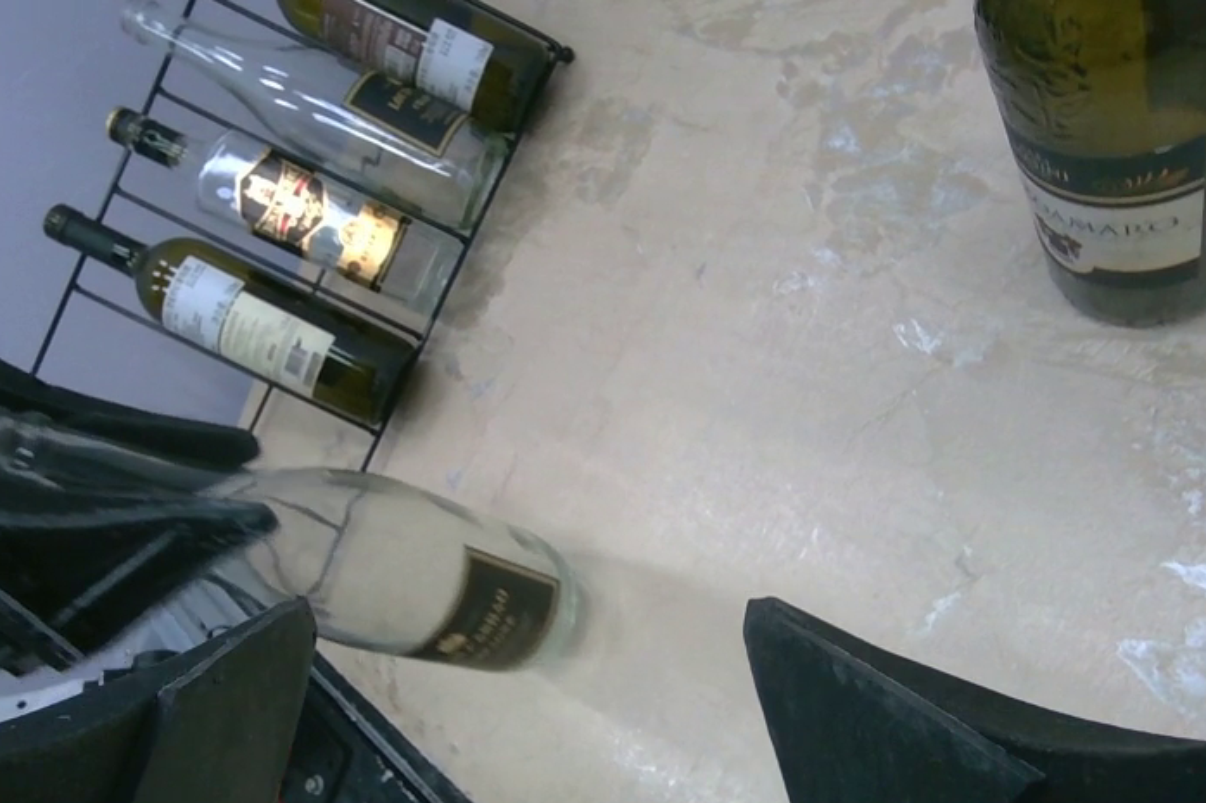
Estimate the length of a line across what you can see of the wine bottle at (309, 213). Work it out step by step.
Real size ≈ 27.8 cm
Edge pixels: (110, 116), (447, 281)
Apparent size = √((447 - 110)² + (281 - 116)²) = 375 px
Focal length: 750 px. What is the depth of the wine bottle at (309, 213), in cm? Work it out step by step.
Depth = focal length × real size / apparent size = 750 × 27.8 / 375 = 55.6 cm
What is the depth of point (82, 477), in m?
0.262
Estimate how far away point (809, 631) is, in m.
0.115
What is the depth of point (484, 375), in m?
0.571
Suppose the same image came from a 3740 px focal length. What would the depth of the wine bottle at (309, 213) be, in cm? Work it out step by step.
Depth = focal length × real size / apparent size = 3740 × 27.8 / 375 = 277.3 cm
